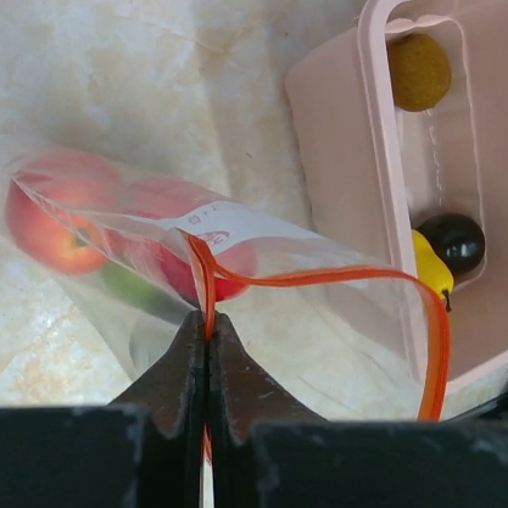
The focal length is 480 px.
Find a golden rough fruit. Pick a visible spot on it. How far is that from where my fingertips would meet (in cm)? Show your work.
Where the fingertips would meet: pixel (210, 326), depth ~ 14.9 cm
Golden rough fruit: pixel (422, 74), depth ~ 42.1 cm
Ahead = object depth - fingertip depth = 42.1 - 14.9 = 27.2 cm
Right of the fingertips ~ 19.1 cm
Down from the fingertips ~ -18.9 cm
Total distance = sqrt(ahead**2 + right**2 + down**2) = sqrt(27.2**2 + 19.1**2 + (-18.9)**2) = 38.2 cm
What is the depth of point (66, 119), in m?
0.361
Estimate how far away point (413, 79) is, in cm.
42.3
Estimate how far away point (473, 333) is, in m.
0.412
